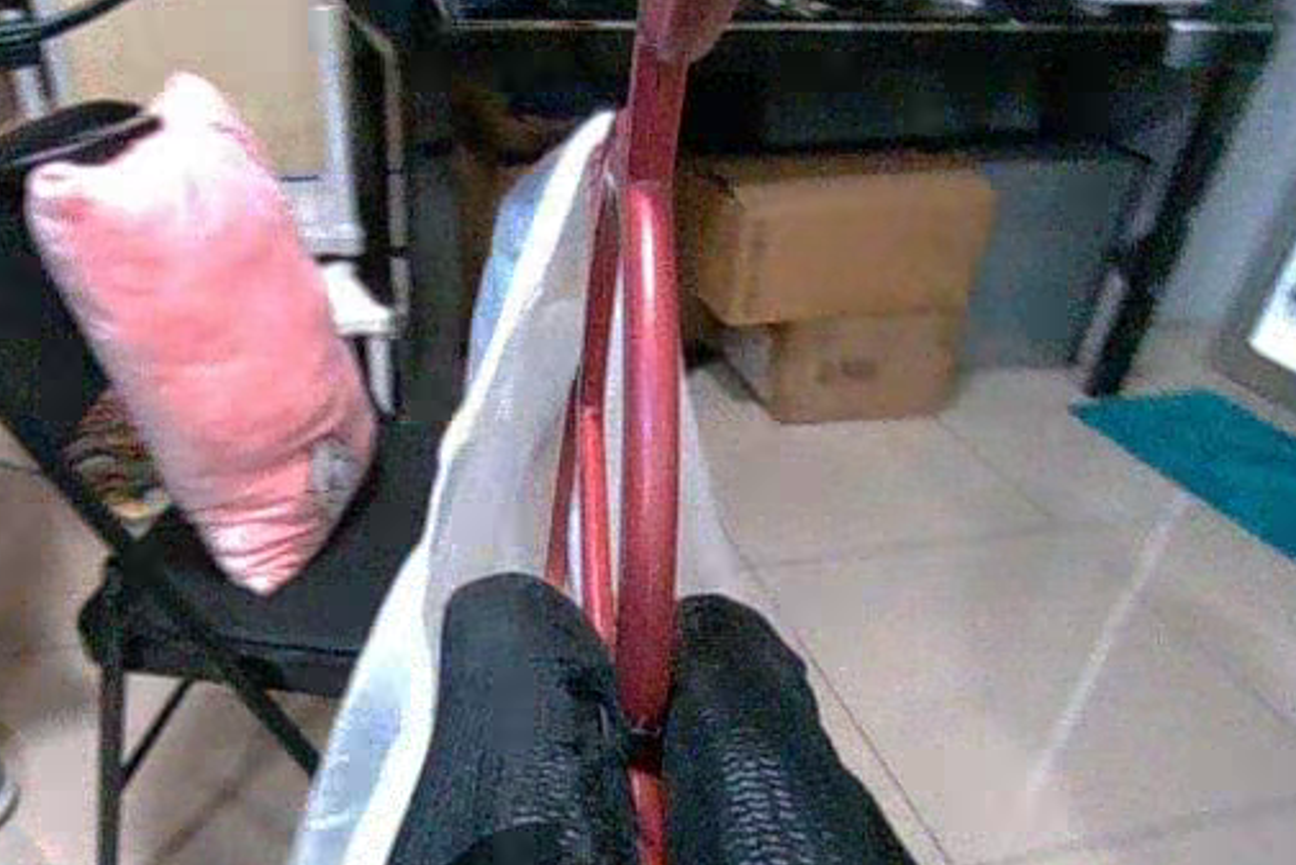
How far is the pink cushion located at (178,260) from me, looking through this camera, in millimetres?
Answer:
748 mm
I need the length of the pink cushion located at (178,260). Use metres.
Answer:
0.338 m
